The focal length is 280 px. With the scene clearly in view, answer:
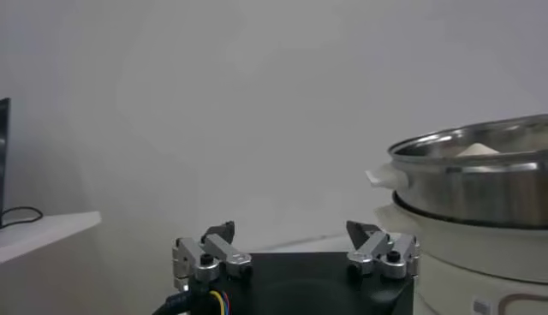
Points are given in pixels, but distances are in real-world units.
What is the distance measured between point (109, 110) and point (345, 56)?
0.58 meters

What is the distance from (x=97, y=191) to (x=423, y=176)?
0.74m

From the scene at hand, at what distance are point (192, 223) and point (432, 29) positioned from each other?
0.73 meters

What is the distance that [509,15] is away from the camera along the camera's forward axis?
2.006 feet

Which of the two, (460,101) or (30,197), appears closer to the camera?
(460,101)

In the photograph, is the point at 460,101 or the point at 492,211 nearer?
the point at 492,211

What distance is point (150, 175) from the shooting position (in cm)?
70.0

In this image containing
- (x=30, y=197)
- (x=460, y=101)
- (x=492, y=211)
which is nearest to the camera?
(x=492, y=211)

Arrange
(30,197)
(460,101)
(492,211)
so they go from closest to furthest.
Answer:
(492,211)
(460,101)
(30,197)

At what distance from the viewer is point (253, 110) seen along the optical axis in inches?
26.20

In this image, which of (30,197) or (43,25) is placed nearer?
(43,25)

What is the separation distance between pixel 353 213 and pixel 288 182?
175mm

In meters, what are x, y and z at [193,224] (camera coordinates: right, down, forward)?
(-0.210, 0.164, 0.713)

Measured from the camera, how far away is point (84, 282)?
29.70 inches

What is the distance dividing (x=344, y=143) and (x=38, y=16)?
78.3 centimetres

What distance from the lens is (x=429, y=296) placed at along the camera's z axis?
0.35 m

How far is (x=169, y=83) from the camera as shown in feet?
2.19

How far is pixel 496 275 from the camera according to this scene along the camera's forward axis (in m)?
0.28

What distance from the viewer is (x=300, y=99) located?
657 mm

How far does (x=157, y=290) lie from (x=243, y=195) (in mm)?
356

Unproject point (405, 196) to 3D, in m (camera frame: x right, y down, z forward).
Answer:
(0.166, 0.047, 0.360)

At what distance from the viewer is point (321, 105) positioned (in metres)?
0.66

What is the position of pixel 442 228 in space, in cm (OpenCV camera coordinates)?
(18.1, 7.4, 30.5)
